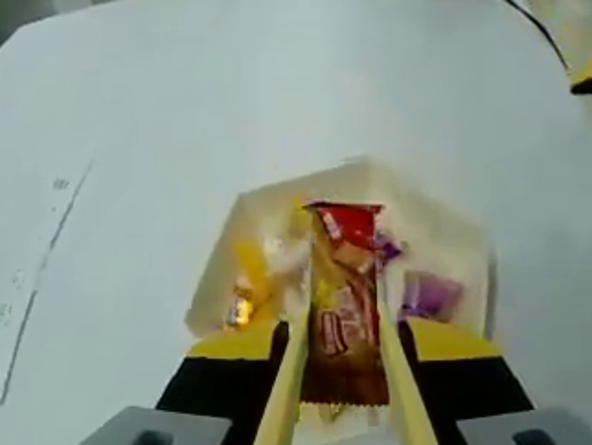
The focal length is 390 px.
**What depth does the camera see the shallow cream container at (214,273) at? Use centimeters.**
28.7 cm

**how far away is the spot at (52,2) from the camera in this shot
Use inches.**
79.4 in

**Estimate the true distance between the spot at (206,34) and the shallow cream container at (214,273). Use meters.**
0.404 m

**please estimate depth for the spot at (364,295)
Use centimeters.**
14.5 cm

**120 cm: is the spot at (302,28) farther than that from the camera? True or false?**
false

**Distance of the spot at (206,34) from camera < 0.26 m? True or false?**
false

